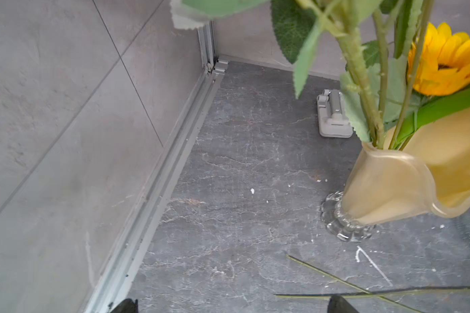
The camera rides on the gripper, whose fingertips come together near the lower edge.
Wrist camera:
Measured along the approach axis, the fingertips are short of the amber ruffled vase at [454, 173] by 0.156 m.
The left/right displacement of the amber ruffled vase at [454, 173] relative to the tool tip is 0.236 m right.
